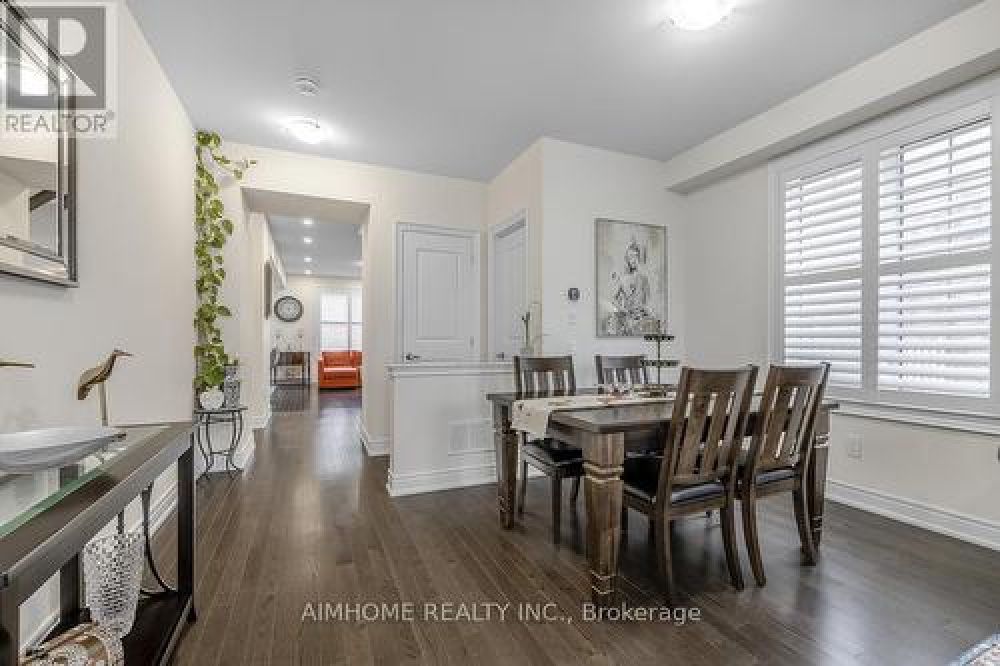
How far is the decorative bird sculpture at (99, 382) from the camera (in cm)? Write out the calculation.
Opposite edges: (128, 351), (101, 424)
Real size ≈ 29.8 cm
Size in the image = √((128 - 101)² + (424 - 351)²) = 78 px
Focal length ≈ 440 px
Distance from the camera = focal length × real size / size in the image = 440 × 29.8 / 78 = 168.1 cm
